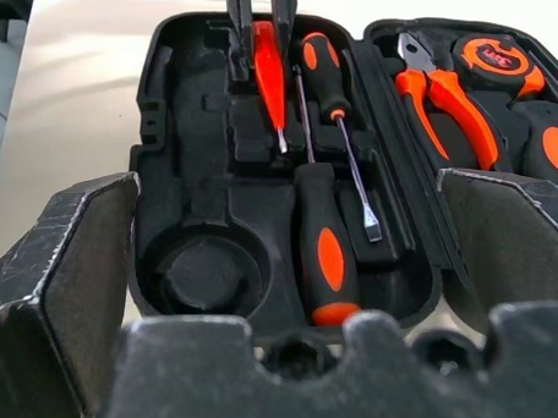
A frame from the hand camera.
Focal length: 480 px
Query: What distance separates point (488, 135) from the camera?
a) 0.10 m
b) 0.17 m
c) 0.27 m
Result: c
Query: In three-dimensional space, how far apart are point (102, 348) and point (480, 253)?
a) 0.06 m
b) 0.03 m
Result: a
Query: Does point (282, 98) lie farther from the camera than point (102, 348)?
a) Yes
b) No
Result: a
Query: Tell me by how much point (217, 175) is farther from the camera than point (480, 253).
a) 0.16 m
b) 0.10 m
Result: a
